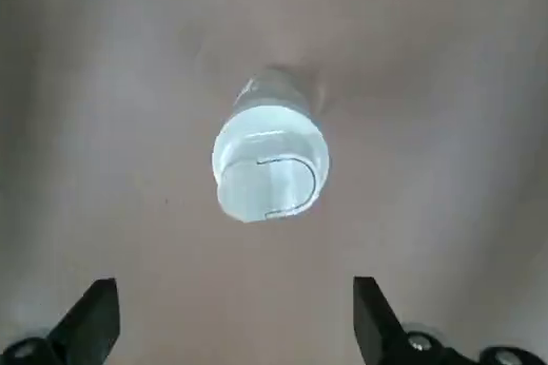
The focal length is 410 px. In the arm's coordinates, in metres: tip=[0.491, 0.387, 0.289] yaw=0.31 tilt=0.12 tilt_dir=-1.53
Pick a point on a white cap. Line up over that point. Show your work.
White cap: pixel (269, 158)
Where the gripper would land: (262, 127)
Error right in the image ≈ 0.010 m
Error up in the image ≈ 0.039 m (measured parallel to the ground, though from here the point appears below the landing spot)
Image right, in the arm's axes = (cos(yaw), sin(yaw)) = (cos(0.31), sin(0.31)) = (0.952, 0.305)
Image up, in the arm's axes = (-sin(yaw), cos(yaw)) = (-0.305, 0.952)
Move = error right · image right + error up · image up = 0.010 · (0.952, 0.305) + 0.039 · (-0.305, 0.952) = (-0.002, 0.040) m
Target = tip + move = (0.491, 0.387) + (-0.002, 0.040) = (0.489, 0.427) m
Distance to move = √((-0.002)² + 0.040²) = 0.040 m
Lined up to begin with (within 0.02 m)? 0.040 ≥ 0.02, so no
